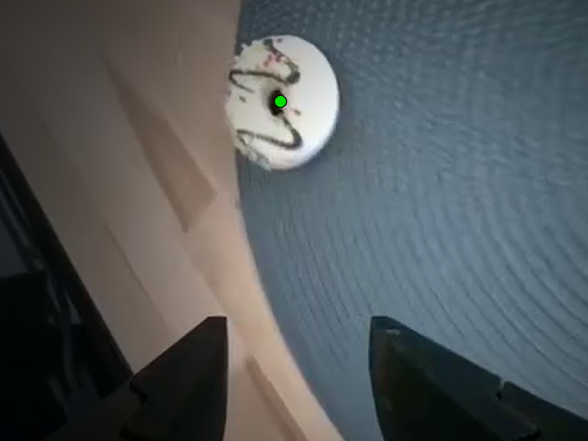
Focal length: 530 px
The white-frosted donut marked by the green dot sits 0.122 metres from the gripper's fingertips.
